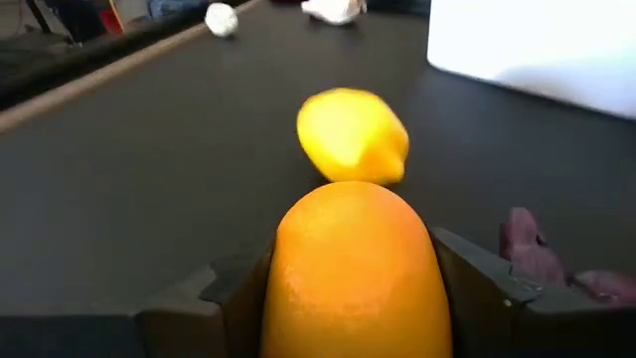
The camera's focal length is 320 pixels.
Estimate how far from the lens the orange citrus located at (350,268) is. (Unit: centimeters) A rough figure will do. Write numbers in words. Eight centimetres.
Estimate how far from the lens point (42,298) is. (Unit: centimeters) A rough figure will do. Write numbers in words. Fourteen centimetres.
Estimate how far from the lens point (265,283) is. (Unit: centimeters) A rough figure will do. Write numbers in words. Eight centimetres.
Estimate how far from the lens point (432,69) is. (Unit: centimeters) A rough figure will do. Write numbers in words. Twenty-nine centimetres.
Estimate how far from the lens point (253,89) is. (Unit: centimeters) A rough figure will do. Write numbers in words. Twenty-seven centimetres.
Estimate how far from the lens point (591,76) is. (Unit: centimeters) A rough figure will do. Write numbers in words. Twenty-three centimetres.
what depth is point (198,308) at
(Unit: centimeters) A rough figure will do. Write numbers in words. Six centimetres.
